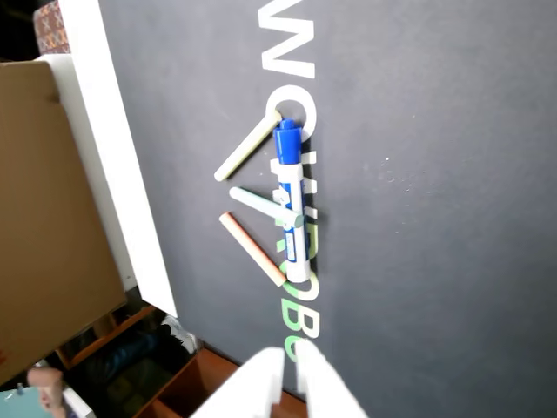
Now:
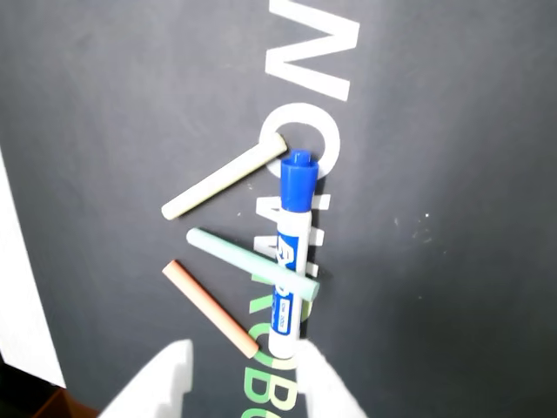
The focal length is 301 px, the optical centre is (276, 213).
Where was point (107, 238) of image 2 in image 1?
[190, 199]
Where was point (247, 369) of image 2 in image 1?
[283, 300]
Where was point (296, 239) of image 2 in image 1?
[289, 184]
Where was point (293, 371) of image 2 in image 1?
[314, 302]
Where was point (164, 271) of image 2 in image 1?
[220, 219]
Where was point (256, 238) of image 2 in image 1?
[273, 191]
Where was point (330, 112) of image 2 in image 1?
[306, 89]
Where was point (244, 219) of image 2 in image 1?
[264, 177]
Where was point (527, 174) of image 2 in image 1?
[460, 111]
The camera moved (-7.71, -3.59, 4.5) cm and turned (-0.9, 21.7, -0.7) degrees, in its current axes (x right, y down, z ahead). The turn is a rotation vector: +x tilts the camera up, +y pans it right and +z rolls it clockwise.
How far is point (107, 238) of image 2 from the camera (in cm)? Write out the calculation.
In image 1: (190, 199)
Lens distortion: small
With the camera's turn undone = (190, 199) rotated by (0.9, -21.7, 0.7) degrees = (44, 189)
Disparity in x = 44 − 107 = -63 px
Pixels from centre = 44 − 276 = -232 px
Depth = (focal length × move right − pixels from centre × move ahead) ÷ disparity = (301 × (-7.71) − (-232) × 4.5) ÷ (-63) = (-2320.71 − (-1044)) ÷ (-63) = -1276.71 ÷ (-63) = 20.3 cm
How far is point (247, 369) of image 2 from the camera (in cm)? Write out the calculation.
In image 1: (283, 300)
Lens distortion: small
With the camera's turn undone = (283, 300) rotated by (0.9, -21.7, 0.7) degrees = (163, 300)
Disparity in x = 163 − 247 = -84 px
Pixels from centre = 163 − 276 = -113 px
Depth = (focal length × move right − pixels from centre × move ahead) ÷ disparity = (301 × (-7.71) − (-113) × 4.5) ÷ (-84) = (-2320.71 − (-508.5)) ÷ (-84) = -1812.21 ÷ (-84) = 21.6 cm
